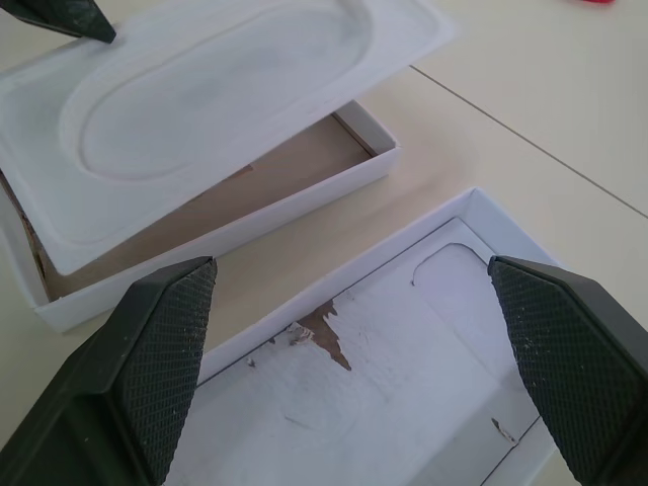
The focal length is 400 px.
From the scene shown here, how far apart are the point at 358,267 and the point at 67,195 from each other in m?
0.12

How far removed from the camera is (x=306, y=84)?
0.17 meters

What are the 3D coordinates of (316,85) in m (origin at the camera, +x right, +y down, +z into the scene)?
(-0.001, -0.065, 0.166)

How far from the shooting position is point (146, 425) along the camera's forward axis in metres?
0.06

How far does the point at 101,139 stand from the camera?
0.15m

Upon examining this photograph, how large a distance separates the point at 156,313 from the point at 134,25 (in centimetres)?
15.5

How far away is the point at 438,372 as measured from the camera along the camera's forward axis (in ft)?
0.57

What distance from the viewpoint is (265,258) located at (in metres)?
0.19

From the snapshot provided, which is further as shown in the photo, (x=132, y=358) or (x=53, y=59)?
(x=53, y=59)

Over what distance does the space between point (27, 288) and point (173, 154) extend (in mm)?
79

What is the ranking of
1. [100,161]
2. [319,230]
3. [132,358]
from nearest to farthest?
[132,358] < [100,161] < [319,230]

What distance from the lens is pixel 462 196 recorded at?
0.674 ft

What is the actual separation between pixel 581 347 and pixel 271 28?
0.17 meters

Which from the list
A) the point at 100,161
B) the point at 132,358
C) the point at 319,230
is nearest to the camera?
the point at 132,358

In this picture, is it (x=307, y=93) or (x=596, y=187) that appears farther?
(x=596, y=187)

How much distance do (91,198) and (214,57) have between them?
8.2cm

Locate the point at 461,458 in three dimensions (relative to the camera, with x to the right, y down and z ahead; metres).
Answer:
(0.056, 0.085, 0.156)

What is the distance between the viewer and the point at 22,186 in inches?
5.37

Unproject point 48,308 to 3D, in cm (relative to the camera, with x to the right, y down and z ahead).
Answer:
(-10.2, 2.5, 14.9)

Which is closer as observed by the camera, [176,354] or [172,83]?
[176,354]

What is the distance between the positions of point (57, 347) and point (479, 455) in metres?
0.17

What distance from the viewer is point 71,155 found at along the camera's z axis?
14.5 cm

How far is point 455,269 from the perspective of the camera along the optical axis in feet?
0.67
